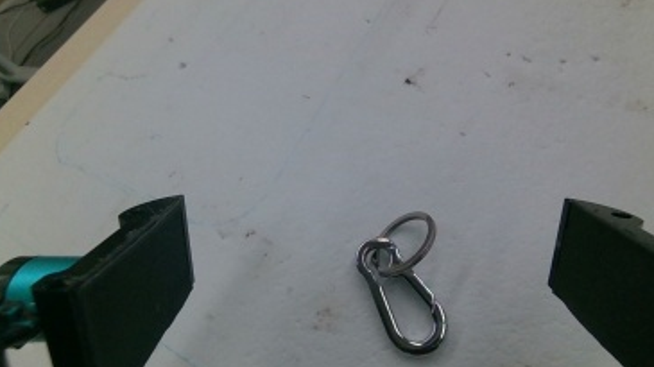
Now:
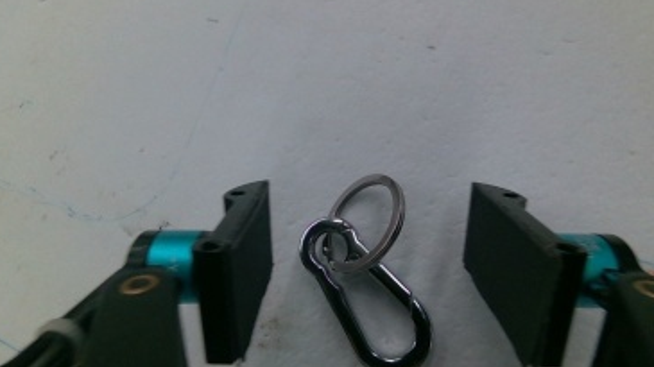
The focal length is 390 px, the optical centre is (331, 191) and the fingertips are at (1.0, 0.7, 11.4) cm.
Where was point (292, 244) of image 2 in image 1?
[348, 256]
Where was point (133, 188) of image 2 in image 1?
[230, 204]
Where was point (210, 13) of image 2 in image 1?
[305, 92]
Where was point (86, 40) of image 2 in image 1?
[209, 98]
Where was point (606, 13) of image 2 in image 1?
[585, 126]
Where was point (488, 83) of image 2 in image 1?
[500, 162]
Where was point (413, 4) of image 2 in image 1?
[451, 104]
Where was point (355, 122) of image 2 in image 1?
[404, 177]
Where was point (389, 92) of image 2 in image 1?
[430, 160]
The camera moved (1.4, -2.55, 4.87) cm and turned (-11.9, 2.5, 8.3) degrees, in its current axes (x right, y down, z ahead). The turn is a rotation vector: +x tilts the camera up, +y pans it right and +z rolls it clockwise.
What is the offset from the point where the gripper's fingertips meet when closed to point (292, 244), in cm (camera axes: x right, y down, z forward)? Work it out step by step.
In image 1: (348, 256)
Lens distortion: small
Corrected for the turn = (348, 256) rotated by (11.9, -2.5, -8.3) degrees = (334, 173)
Disparity in y = 173 - 244 = -71 px
Pixels from centre = 173 - 191 = -18 px
Depth = (focal length * move down - pixels from centre * move ahead) / disparity = (390 * (-2.55) - (-18) * 4.87) / (-71) = (-994.5 - (-87.66)) / (-71) = -906.84 / (-71) = 12.8 cm
Right of the camera = (x - centre x) * depth / focal length = (292 - 331) * 12.8 / 390 = -1.3 cm
Down from the camera = (y - centre y) * depth / focal length = (244 - 191) * 12.8 / 390 = 1.7 cm
From the fingertips = (right, down, depth) - fingertips = (-1.3, 1.7, 12.8) - (1.0, 0.7, 11.4) = (-2.3, 1.0, 1.4) cm
Is that point where the fingertips would close? maybe
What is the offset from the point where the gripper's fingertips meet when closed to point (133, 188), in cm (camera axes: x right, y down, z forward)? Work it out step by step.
In image 1: (230, 204)
Lens distortion: small
Corrected for the turn = (230, 204) rotated by (11.9, -2.5, -8.3) degrees = (207, 138)
Disparity in x = 207 - 133 = 74 px
Pixels from centre = 207 - 331 = -124 px
Depth = (focal length * move right - pixels from centre * move ahead) / disparity = (390 * 1.4 - (-124) * 4.87) / 74 = (546 - (-603.88)) / 74 = 1149.88 / 74 = 15.5 cm
Right of the camera = (x - centre x) * depth / focal length = (133 - 331) * 15.5 / 390 = -7.9 cm
Down from the camera = (y - centre y) * depth / focal length = (188 - 191) * 15.5 / 390 = -0.1 cm
From the fingertips = (right, down, depth) - fingertips = (-7.9, -0.1, 15.5) - (1.0, 0.7, 11.4) = (-8.9, -0.8, 4.1) cm
Is that point where the fingertips would close? no
